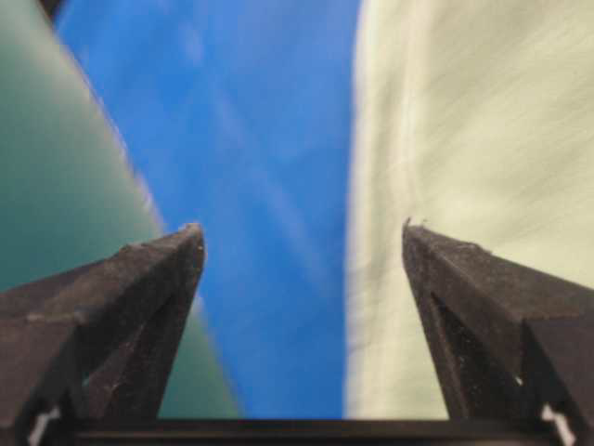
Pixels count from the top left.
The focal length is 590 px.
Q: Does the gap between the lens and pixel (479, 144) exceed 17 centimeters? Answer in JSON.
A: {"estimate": true}
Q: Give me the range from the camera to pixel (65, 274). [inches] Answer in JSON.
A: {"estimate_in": 4.5}
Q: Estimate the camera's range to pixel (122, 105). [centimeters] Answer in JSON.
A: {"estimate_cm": 43.7}
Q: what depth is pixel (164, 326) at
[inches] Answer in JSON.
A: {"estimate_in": 5.4}
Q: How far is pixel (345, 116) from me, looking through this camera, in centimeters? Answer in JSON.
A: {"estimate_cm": 32.0}
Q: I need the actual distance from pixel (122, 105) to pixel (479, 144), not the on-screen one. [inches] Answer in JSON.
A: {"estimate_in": 11.3}
